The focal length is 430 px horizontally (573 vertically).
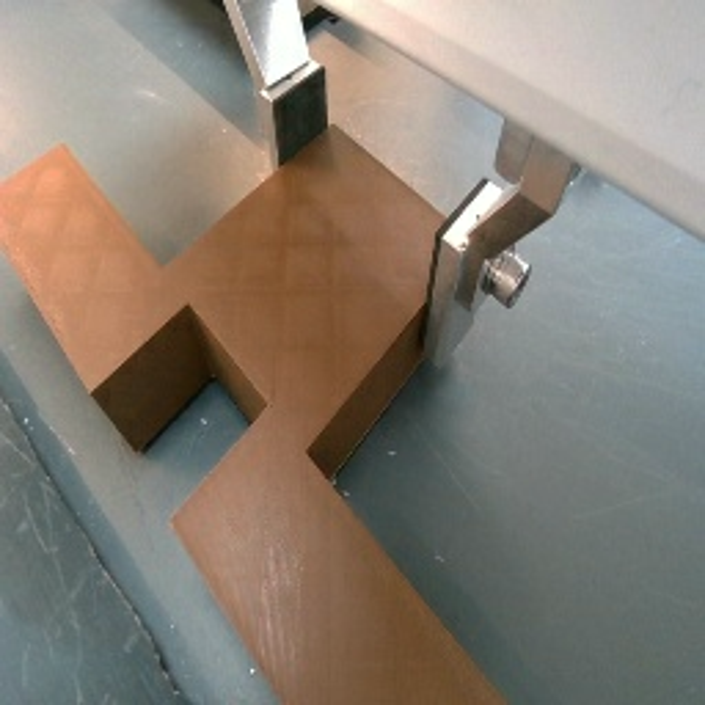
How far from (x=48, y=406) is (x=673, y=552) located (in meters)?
0.20

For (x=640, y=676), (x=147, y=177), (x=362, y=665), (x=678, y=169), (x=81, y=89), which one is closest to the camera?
(x=678, y=169)

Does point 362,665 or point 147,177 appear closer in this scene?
point 362,665

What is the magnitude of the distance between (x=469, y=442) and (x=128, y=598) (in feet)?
0.35

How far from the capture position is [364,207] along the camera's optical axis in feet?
0.47

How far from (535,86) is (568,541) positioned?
0.336ft

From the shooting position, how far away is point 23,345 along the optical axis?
0.15 metres

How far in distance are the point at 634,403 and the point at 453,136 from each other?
0.11 metres

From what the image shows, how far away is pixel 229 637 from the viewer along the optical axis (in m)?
0.12

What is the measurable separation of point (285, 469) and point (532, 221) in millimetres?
74

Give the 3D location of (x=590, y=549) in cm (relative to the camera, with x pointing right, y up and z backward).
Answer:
(7.2, -4.4, -12.5)

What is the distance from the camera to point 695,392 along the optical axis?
14.6 centimetres

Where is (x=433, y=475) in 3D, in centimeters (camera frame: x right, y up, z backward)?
(2.8, -2.9, -13.4)

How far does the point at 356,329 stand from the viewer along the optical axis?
0.410ft

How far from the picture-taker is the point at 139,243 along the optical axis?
5.36 inches

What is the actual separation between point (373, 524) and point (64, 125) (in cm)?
19.3

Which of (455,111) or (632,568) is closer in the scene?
(632,568)

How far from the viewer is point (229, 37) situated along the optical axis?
225 millimetres

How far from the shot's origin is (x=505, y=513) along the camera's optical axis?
0.13 meters

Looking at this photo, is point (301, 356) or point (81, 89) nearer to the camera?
point (301, 356)

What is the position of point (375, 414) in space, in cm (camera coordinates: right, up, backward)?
(1.0, -1.5, -13.7)

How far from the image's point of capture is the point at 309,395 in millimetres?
116

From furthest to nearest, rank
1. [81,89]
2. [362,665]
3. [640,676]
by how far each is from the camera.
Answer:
1. [81,89]
2. [640,676]
3. [362,665]
